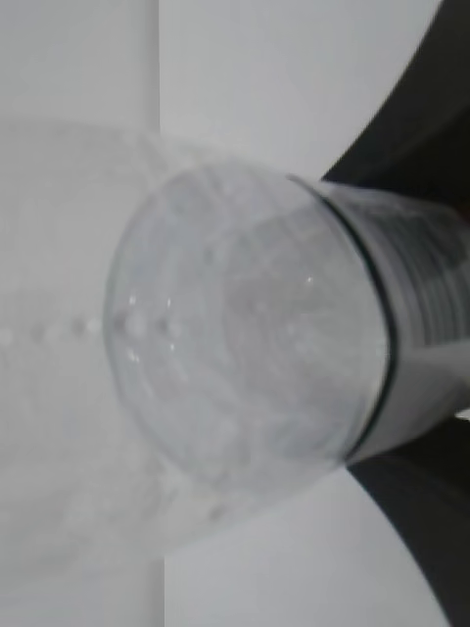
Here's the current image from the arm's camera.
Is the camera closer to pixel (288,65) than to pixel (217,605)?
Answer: Yes
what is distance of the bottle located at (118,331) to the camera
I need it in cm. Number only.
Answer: 34.6
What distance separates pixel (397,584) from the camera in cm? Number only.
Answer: 20.6
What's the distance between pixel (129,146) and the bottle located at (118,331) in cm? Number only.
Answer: 13.4
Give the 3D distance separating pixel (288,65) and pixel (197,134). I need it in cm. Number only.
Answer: 8.3
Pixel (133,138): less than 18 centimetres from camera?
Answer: No
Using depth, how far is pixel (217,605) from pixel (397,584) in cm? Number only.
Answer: 15.0
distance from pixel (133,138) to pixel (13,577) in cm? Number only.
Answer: 30.5
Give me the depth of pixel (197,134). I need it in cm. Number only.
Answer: 31.1
